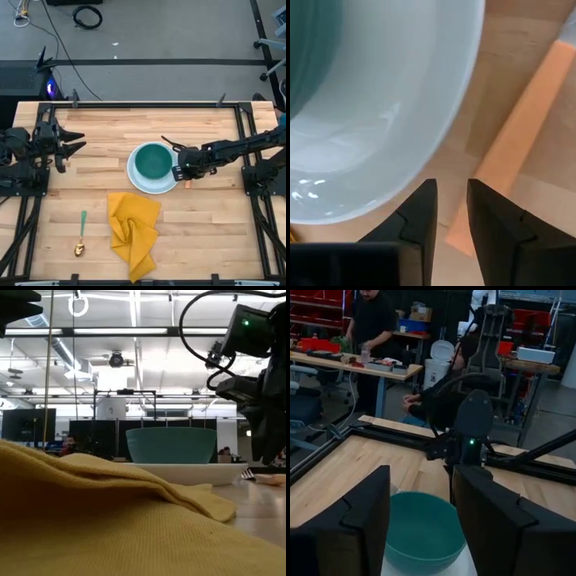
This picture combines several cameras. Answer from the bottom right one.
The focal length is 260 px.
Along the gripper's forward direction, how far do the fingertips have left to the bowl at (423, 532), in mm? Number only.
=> 275
